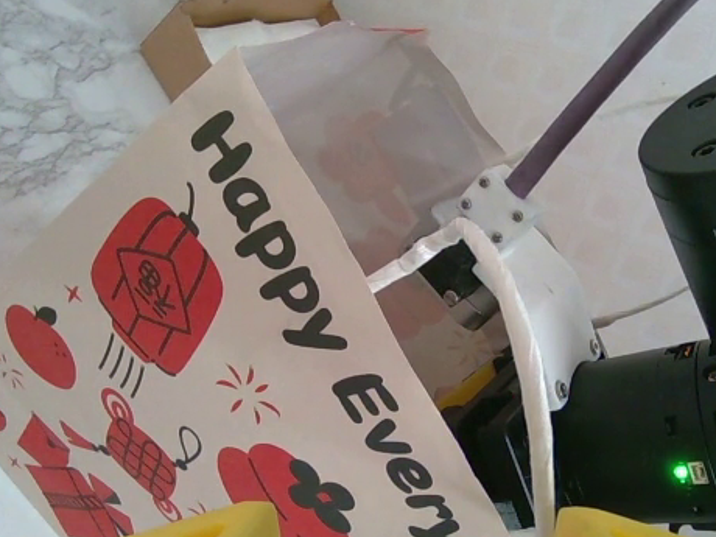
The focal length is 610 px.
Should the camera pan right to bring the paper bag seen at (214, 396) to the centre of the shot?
No
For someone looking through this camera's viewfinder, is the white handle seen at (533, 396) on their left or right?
Right
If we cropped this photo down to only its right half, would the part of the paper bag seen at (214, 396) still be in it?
No
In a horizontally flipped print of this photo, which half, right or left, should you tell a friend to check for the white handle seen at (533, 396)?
Left
